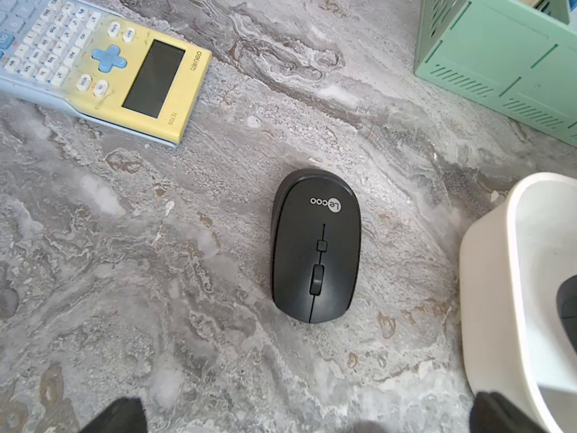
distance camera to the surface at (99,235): 213 millimeters
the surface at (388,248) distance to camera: 253 millimeters
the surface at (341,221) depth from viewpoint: 218 millimeters
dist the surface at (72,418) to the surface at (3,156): 146 millimeters
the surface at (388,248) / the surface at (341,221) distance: 56 millimeters
